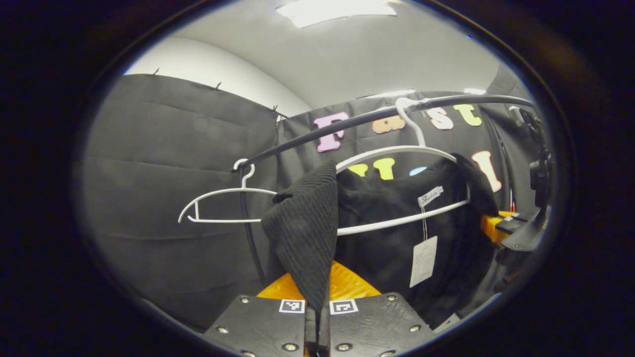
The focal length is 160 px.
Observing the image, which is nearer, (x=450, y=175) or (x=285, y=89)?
(x=450, y=175)

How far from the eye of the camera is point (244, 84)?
136.1 cm

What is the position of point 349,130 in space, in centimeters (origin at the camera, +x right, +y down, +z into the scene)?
(24.1, -42.2, 109.4)

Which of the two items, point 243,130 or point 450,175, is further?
point 243,130

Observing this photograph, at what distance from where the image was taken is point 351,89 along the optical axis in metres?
2.320

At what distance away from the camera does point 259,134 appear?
1149 mm

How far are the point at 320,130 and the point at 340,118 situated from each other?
969 mm

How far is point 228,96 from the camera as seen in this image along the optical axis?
95.8cm

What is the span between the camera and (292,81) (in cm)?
205.4

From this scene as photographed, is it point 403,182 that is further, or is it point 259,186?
point 259,186

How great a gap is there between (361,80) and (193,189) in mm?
2787

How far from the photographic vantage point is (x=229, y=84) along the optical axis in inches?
45.82

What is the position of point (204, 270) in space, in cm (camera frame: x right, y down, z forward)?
(-57.1, 51.9, 52.6)

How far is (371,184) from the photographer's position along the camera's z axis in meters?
0.187

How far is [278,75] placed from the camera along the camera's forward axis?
1.881m

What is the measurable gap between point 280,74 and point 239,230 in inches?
96.21

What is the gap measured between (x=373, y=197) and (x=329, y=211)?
9.8 centimetres

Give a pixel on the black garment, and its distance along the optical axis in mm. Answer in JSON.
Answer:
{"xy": [391, 242], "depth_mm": 173}

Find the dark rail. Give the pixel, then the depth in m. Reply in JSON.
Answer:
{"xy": [347, 121], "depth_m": 0.260}

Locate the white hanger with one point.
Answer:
(397, 148)
